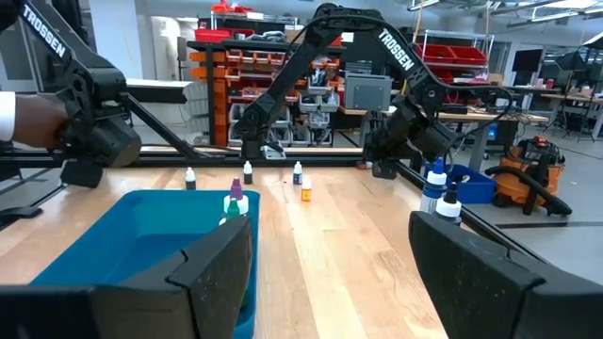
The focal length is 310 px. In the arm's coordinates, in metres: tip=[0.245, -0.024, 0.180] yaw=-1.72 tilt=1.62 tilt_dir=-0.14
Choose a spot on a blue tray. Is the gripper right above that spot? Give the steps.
Blue tray: pixel (157, 220)
Where the gripper would land: below the image
Offset right in the image ~ -0.217 m
Offset up in the image ~ 0.297 m
Image right, in the arm's axes = (cos(yaw), sin(yaw)) = (cos(-1.72), sin(-1.72)) = (-0.149, -0.989)
Image up, in the arm's axes = (-sin(yaw), cos(yaw)) = (0.989, -0.149)
Move = offset right * image right + offset up * image up = -0.217 * (-0.149, -0.989) + 0.297 * (0.989, -0.149) = (0.326, 0.170) m
New position = tip + move = (0.245, -0.024) + (0.326, 0.170) = (0.571, 0.146) m
Distance to move = sqrt(0.326**2 + 0.170**2) = 0.368 m
Lined up (within 0.02 m)? 0.368 >= 0.02, so no
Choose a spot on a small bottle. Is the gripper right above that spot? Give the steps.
Small bottle: pixel (448, 206)
Where the gripper would land: below the image
Offset right in the image ~ 0.171 m
Offset up in the image ~ 0.243 m
Image right, in the arm's axes = (cos(yaw), sin(yaw)) = (cos(-1.72), sin(-1.72)) = (-0.149, -0.989)
Image up, in the arm's axes = (-sin(yaw), cos(yaw)) = (0.989, -0.149)
Move = offset right * image right + offset up * image up = 0.171 * (-0.149, -0.989) + 0.243 * (0.989, -0.149) = (0.215, -0.205) m
New position = tip + move = (0.245, -0.024) + (0.215, -0.205) = (0.460, -0.229) m
Distance to move = sqrt(0.215**2 + (-0.205)**2) = 0.297 m
Lined up (within 0.02 m)? 0.297 >= 0.02, so no
